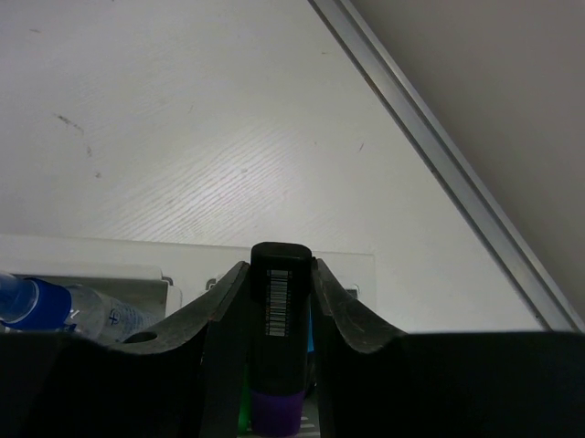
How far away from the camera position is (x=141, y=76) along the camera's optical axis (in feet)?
1.014

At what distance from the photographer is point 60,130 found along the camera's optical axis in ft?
0.933

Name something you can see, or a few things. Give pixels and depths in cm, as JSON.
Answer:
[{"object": "metal rail", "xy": [439, 155], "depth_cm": 38.2}]

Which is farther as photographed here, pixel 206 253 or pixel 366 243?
pixel 366 243

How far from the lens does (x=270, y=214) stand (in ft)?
1.025

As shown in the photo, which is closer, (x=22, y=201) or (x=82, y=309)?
(x=82, y=309)

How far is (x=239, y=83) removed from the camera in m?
0.329

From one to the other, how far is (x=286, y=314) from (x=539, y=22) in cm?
30.7

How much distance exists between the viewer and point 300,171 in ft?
1.074

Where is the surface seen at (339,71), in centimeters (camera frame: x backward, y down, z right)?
(-35.9, -15.0, 4.5)

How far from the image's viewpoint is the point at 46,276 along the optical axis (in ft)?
0.496

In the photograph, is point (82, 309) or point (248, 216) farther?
point (248, 216)

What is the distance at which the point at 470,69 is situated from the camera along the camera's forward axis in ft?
1.139

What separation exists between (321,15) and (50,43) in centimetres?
25.0

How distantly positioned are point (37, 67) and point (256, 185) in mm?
201

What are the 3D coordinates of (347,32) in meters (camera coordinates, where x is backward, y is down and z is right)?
(-0.377, -0.199, 0.056)

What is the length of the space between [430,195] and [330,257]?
211 millimetres

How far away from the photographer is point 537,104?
0.316 m
